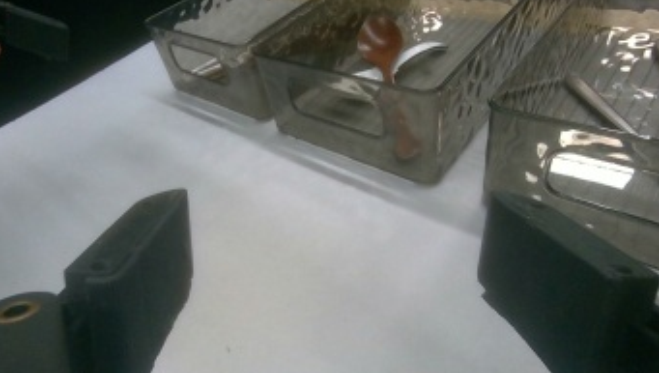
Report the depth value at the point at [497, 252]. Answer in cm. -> 9.3 centimetres
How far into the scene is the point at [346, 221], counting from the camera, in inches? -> 11.1 inches
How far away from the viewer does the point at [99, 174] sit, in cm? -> 36.7 centimetres
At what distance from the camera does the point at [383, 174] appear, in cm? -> 30.7 centimetres
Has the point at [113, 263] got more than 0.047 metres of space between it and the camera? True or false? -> true
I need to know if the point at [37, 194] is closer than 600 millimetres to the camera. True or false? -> true
